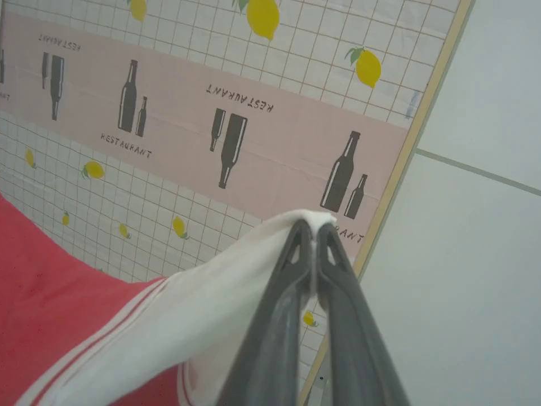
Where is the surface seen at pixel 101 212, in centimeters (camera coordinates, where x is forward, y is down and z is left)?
(90.4, 2.8, 51.2)

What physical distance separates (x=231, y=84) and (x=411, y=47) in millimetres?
403

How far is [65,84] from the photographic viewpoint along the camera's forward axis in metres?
0.858

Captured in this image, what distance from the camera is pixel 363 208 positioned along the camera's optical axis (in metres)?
0.615

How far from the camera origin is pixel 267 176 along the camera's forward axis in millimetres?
685

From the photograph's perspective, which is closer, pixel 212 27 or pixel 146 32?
pixel 212 27

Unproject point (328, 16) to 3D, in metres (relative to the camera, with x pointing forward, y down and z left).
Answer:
(0.568, -0.395, -0.122)

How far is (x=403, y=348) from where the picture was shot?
2.669 ft

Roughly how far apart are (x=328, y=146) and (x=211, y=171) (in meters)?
0.310

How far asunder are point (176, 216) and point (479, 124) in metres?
0.830

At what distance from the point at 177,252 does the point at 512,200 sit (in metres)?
0.911

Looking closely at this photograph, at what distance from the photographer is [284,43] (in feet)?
2.009

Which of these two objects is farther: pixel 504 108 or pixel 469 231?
pixel 469 231

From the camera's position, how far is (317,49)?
23.20 inches

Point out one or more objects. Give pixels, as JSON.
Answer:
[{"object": "jersey", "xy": [10, 282]}]

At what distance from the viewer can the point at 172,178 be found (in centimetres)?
78.3

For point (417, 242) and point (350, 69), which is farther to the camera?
point (417, 242)

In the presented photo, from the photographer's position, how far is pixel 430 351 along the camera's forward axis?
785mm
